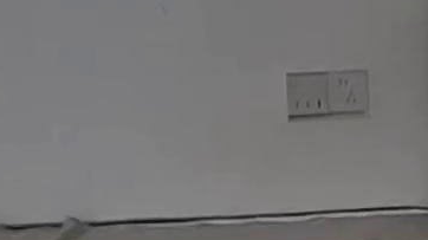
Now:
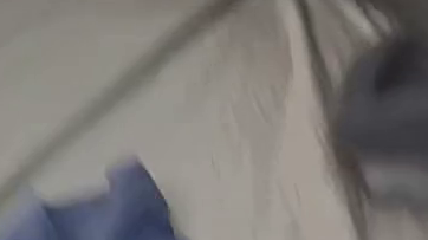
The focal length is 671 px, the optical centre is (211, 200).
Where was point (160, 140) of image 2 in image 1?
out of view
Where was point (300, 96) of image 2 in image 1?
out of view
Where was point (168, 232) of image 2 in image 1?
out of view
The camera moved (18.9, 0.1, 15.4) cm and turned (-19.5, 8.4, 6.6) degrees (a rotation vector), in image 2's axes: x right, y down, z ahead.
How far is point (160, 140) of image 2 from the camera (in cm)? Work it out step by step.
Match in image 1: out of view, so can't triangulate
Depth by eye ≈ 55.6 cm
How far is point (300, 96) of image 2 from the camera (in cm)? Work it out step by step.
Match in image 1: out of view, so can't triangulate
Depth by eye ≈ 59.1 cm
